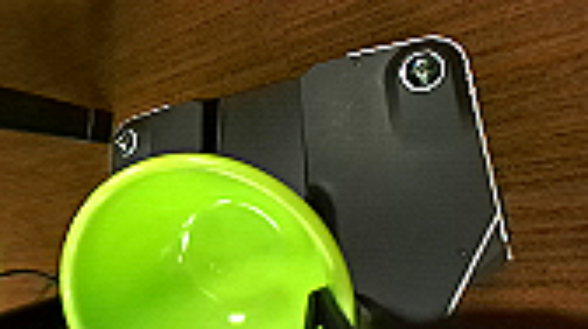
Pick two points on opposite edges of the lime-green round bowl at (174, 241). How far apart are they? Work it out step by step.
True span ≈ 11.5 cm
Opposite edges: (68, 241), (330, 241)
Apparent span = 330 - 68 = 262 px
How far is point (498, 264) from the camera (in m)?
0.388
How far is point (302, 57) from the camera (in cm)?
58.4
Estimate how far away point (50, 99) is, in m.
0.909
